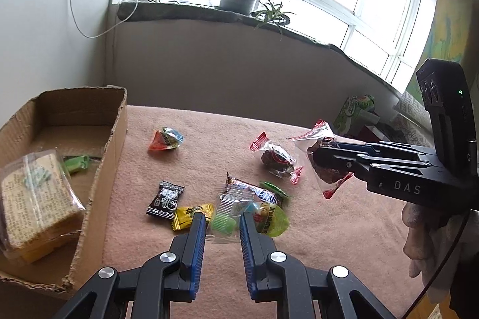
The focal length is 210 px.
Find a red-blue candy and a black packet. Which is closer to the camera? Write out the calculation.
Red-blue candy: at (165, 139), depth ≈ 26.0 cm
Black packet: at (165, 201), depth ≈ 20.2 cm
Depths: 20.2 < 26.0
Answer: black packet
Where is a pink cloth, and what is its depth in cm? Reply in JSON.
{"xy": [227, 310], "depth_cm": 14.1}
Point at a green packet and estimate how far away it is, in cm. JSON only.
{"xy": [75, 162], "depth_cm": 20.2}
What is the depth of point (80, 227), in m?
0.139
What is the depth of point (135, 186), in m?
0.215
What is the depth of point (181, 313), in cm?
13.1
